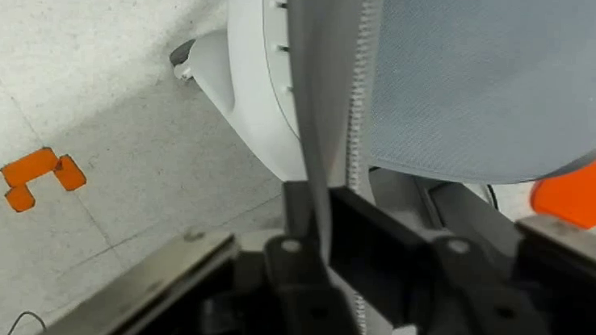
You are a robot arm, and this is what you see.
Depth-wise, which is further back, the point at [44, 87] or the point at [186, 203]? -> The point at [186, 203]
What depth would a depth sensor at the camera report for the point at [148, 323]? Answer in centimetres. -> 10.0 centimetres
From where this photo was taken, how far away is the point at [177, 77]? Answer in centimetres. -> 111.2 centimetres
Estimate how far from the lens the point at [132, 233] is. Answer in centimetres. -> 120.3 centimetres
